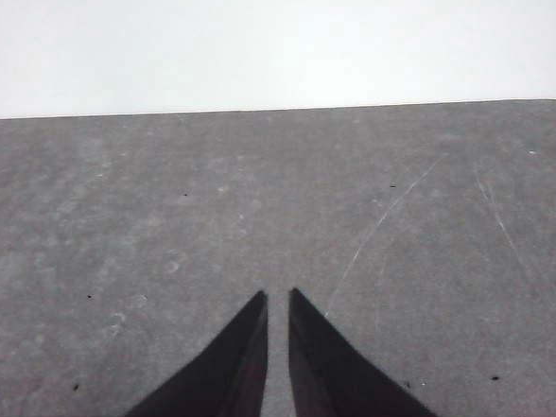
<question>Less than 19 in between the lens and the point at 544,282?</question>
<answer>Yes.</answer>
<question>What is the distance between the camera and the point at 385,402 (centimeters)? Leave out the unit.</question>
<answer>7.1</answer>
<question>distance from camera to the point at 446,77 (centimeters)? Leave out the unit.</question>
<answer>67.6</answer>
